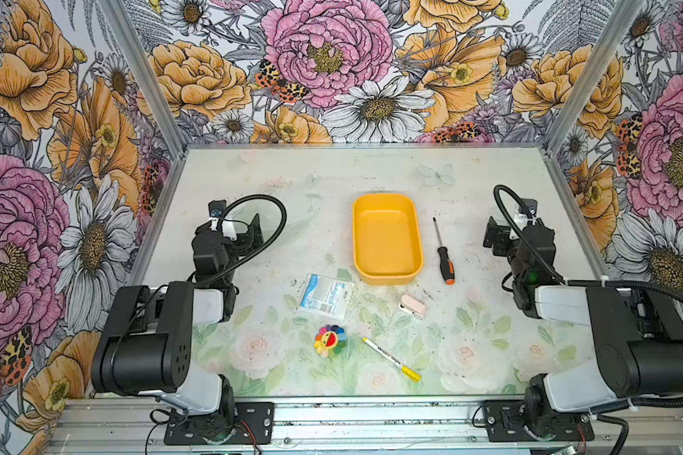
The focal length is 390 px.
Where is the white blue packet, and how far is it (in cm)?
(326, 296), 91.4 cm
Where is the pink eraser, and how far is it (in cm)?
(415, 307), 87.8 cm
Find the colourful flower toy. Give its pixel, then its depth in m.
(329, 340), 0.843 m
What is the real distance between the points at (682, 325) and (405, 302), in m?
0.500
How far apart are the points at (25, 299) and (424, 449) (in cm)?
76.7
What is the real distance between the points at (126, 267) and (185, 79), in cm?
52.3
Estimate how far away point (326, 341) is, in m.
0.840
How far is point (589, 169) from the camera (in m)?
1.100
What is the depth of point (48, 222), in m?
0.735
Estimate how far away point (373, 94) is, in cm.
113.3
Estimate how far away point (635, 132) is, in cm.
92.8
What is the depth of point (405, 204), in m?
1.022
